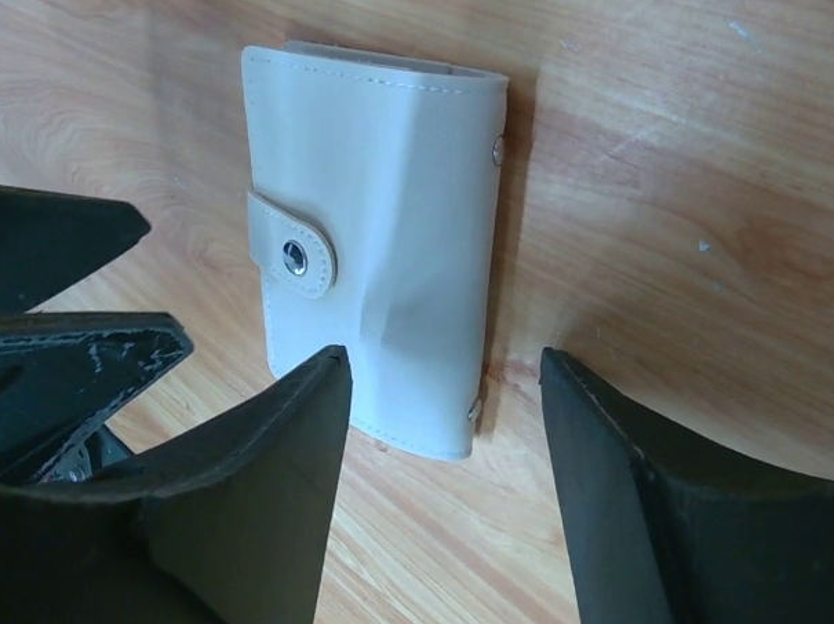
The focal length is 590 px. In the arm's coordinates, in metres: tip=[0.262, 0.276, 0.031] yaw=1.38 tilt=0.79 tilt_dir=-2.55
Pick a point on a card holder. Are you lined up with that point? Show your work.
Card holder: at (374, 126)
Going straight down, the gripper lands at: (439, 355)
Offset right in the picture ≈ -0.012 m
Offset up in the picture ≈ 0.058 m
Picture right, in the arm's axes = (cos(yaw), sin(yaw)) = (cos(1.38), sin(1.38)) = (0.190, 0.982)
Picture up, in the arm's axes = (-sin(yaw), cos(yaw)) = (-0.982, 0.190)
Move = offset right * picture right + offset up * picture up = -0.012 * (0.190, 0.982) + 0.058 * (-0.982, 0.190) = (-0.059, -0.001) m
New position = tip + move = (0.262, 0.276) + (-0.059, -0.001) = (0.203, 0.275) m
Length of the move = sqrt((-0.059)^2 + (-0.001)^2) = 0.059 m
Lined up (within 0.02 m)? 0.059 >= 0.02, so no
